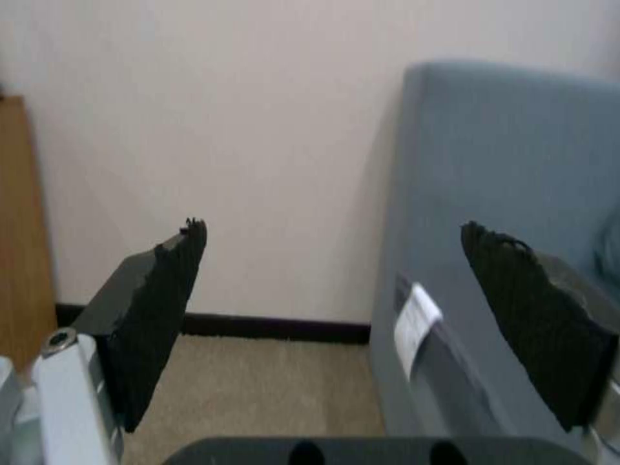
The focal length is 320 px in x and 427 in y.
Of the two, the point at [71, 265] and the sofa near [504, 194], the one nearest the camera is the sofa near [504, 194].
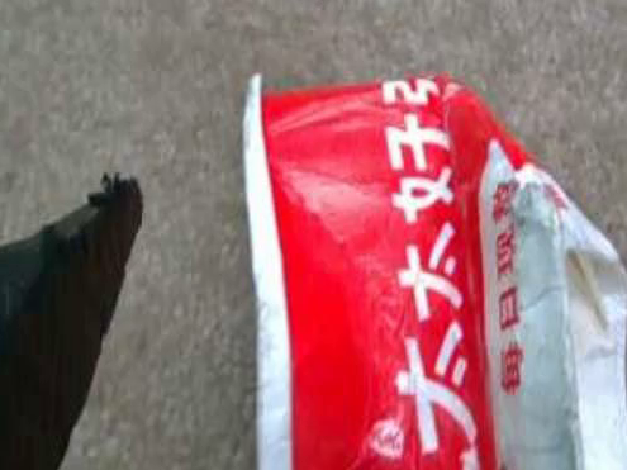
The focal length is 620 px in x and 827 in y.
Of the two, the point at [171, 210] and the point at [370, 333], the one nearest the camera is the point at [370, 333].
